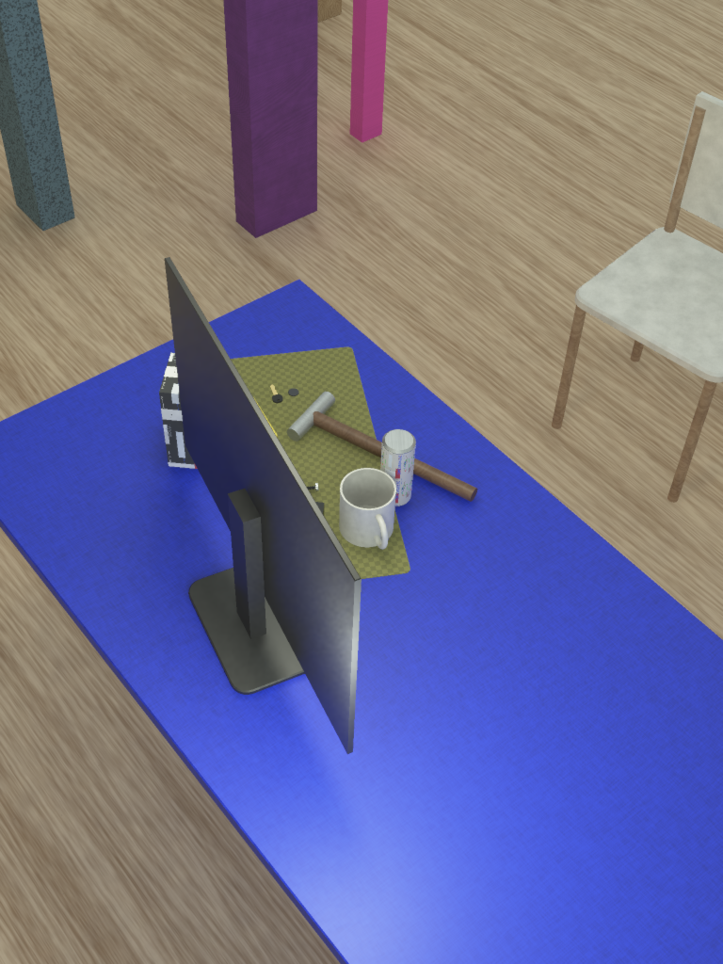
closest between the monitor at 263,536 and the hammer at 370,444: the monitor
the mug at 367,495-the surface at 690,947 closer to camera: the surface at 690,947
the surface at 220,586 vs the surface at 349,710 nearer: the surface at 349,710
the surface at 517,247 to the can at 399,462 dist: 7.1 ft
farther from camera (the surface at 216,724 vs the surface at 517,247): the surface at 517,247
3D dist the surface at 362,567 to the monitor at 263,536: 1.0 ft
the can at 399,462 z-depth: 6.3 ft
